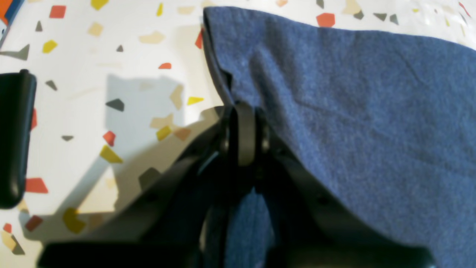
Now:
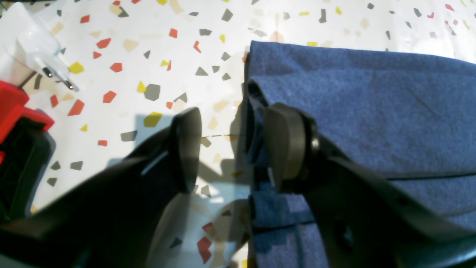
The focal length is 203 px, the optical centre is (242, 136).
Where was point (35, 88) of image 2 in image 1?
out of view
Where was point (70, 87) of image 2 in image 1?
out of view
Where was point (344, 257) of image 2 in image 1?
on the gripper
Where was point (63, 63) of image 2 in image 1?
out of view
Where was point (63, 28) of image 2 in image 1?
out of view
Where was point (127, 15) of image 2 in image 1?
out of view
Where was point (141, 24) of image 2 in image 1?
out of view
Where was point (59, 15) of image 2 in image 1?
out of view
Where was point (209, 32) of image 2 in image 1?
out of view
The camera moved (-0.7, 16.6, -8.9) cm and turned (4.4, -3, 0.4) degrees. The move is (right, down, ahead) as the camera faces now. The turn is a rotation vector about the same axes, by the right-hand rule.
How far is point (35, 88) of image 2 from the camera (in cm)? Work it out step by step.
Same point in image 1: out of view, so can't triangulate
Depth ≈ 15.6 cm
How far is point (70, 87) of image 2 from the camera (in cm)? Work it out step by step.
Same point in image 1: out of view, so can't triangulate
Depth ≈ 14.9 cm
